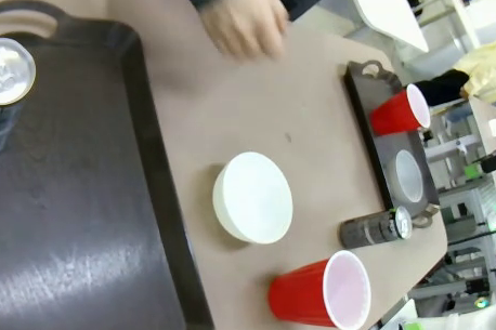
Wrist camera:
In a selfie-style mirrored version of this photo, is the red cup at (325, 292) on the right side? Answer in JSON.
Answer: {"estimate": "no"}
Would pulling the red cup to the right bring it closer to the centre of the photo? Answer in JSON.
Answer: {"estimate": "no"}
